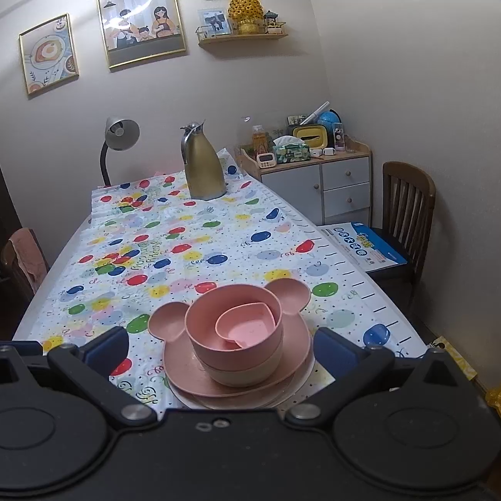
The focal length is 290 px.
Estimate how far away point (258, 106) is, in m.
1.319
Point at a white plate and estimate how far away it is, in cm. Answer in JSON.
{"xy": [283, 393], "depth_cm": 30.5}
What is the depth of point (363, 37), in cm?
87.3
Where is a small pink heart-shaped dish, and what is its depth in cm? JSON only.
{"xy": [247, 332], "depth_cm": 35.0}
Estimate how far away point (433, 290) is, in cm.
100.6
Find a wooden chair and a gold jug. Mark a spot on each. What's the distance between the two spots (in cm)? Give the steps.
Wooden chair: pixel (409, 204), depth ≈ 101.5 cm
Gold jug: pixel (203, 166), depth ≈ 98.1 cm
Difference in the image plane ≈ 86.8 cm
Depth difference = 101.5 − 98.1 = 3.4 cm
Distance = √(difference in the image plane² + depth difference²) = √(86.8² + 3.4²) = 86.9 cm
